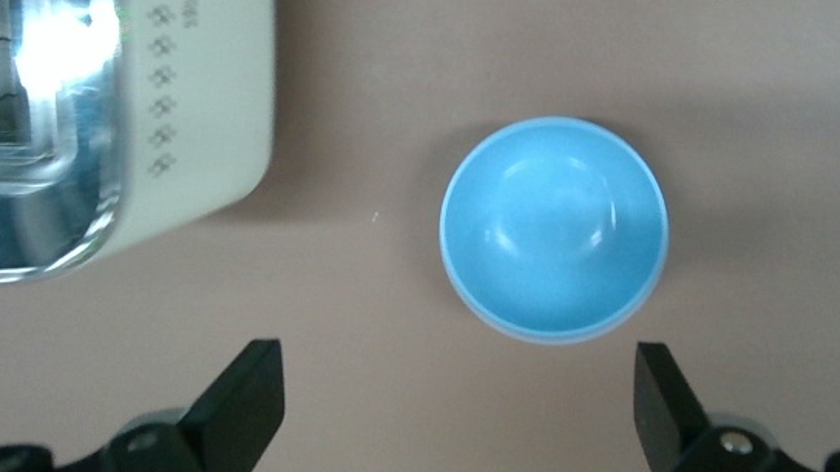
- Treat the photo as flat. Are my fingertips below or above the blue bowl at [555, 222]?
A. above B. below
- B
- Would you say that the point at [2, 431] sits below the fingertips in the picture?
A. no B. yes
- B
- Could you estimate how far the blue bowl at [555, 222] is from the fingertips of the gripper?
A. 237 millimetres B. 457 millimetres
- A
